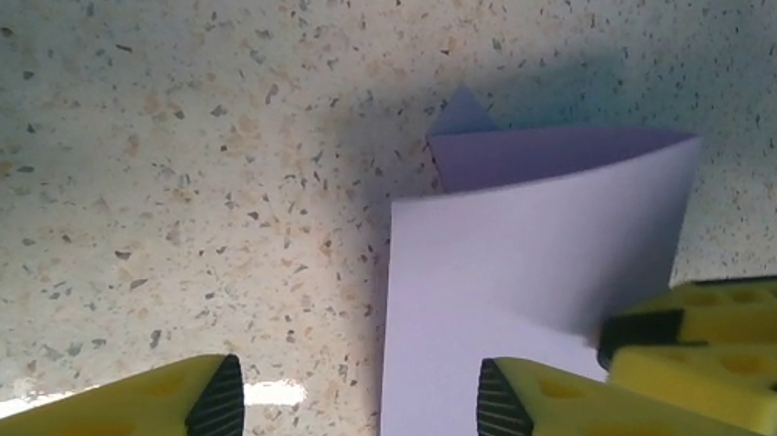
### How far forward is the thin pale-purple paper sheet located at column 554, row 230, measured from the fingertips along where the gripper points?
6.6 centimeters

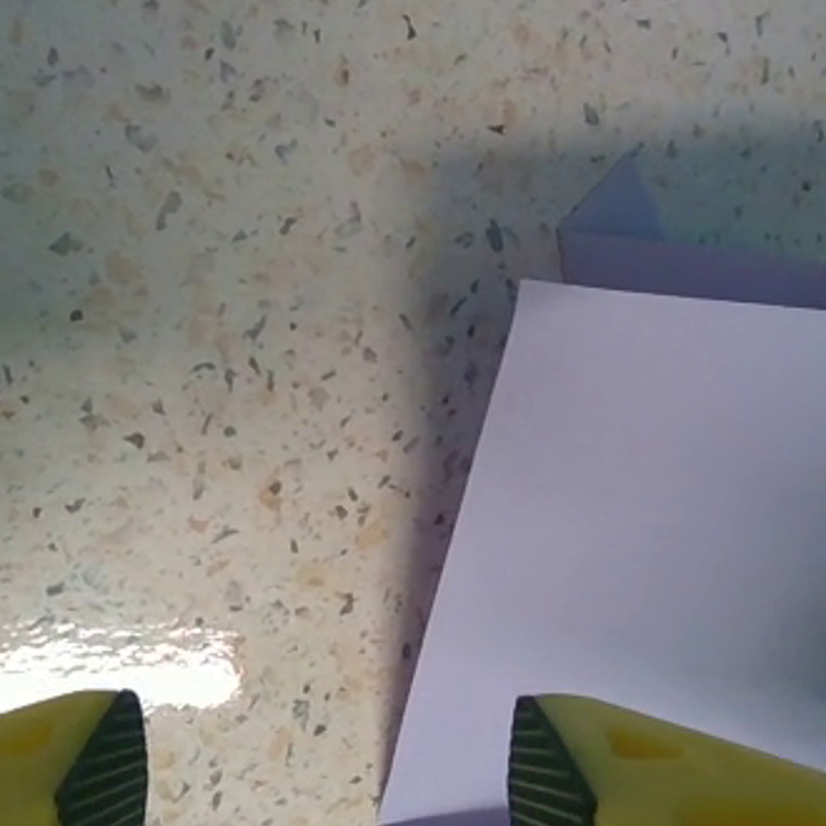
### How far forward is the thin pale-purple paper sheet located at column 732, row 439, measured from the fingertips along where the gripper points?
6.5 centimeters

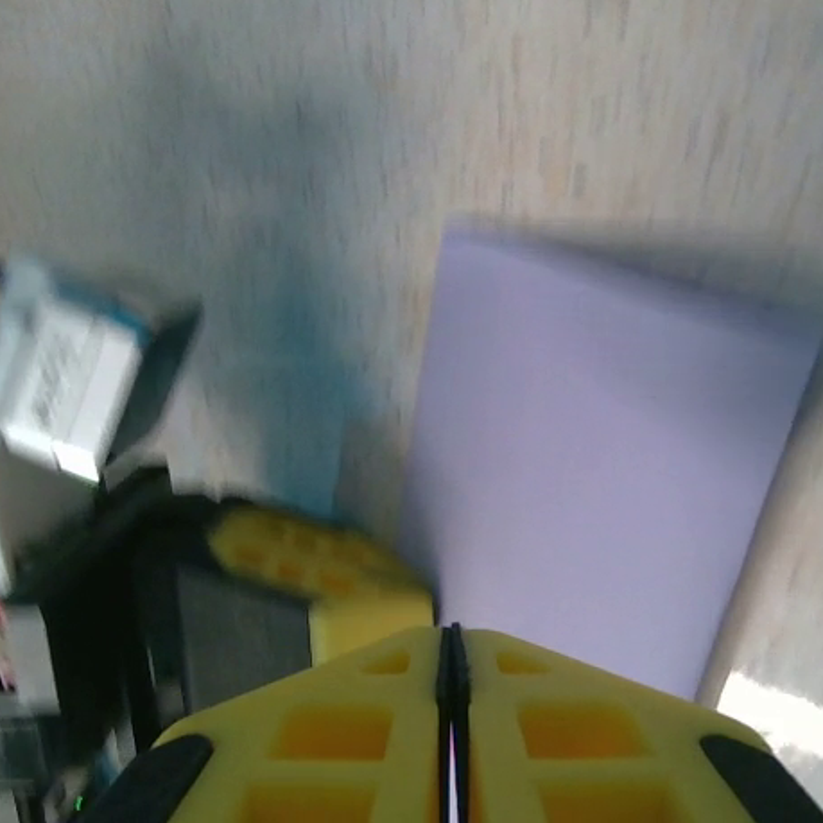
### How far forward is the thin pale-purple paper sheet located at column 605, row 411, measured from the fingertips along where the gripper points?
6.5 centimeters

